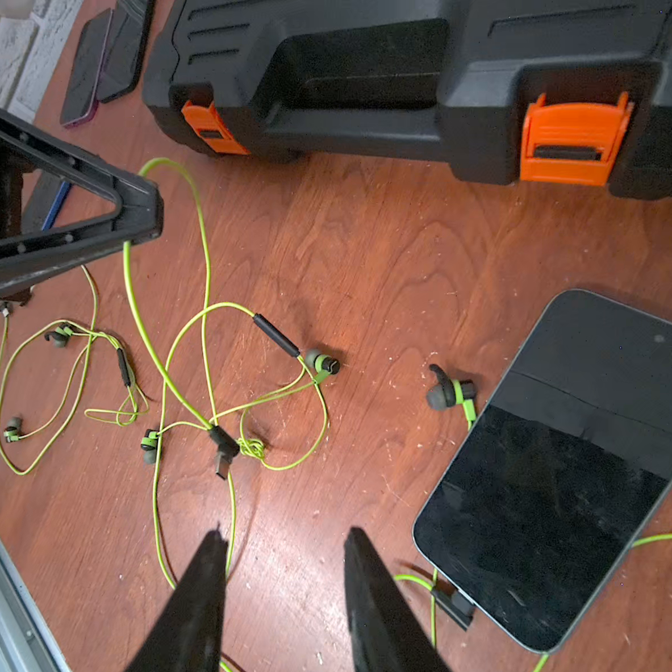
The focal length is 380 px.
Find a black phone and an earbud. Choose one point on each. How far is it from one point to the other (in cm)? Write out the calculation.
Black phone: pixel (614, 391), depth ≈ 17.1 cm
Earbud: pixel (451, 393), depth ≈ 19.9 cm
Offset in the image plane ≈ 6.1 cm
Depth offset = 19.9 - 17.1 = 2.8 cm
Straight-line distance = √(offset in the image plane² + depth offset²) = √(6.1² + 2.8²) = 6.7 cm
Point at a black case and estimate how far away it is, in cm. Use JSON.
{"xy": [409, 79], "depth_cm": 21.6}
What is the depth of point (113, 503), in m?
0.323
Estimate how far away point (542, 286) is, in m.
0.198
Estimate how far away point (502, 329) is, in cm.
20.3
